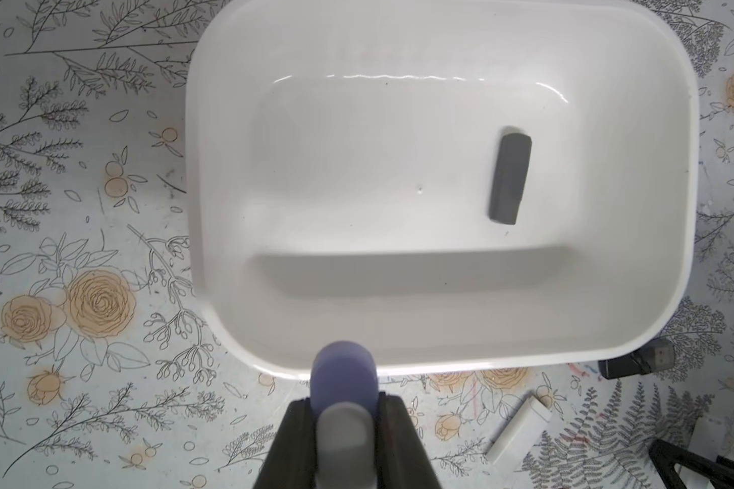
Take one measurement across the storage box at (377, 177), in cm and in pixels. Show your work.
True span ≈ 26.1 cm
Edge pixels: (186, 180), (697, 174)
Span in pixels = √((697 − 186)² + (180 − 174)²) = 511 px
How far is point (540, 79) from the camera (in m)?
0.213
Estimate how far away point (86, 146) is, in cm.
19.3
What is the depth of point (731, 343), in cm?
24.9
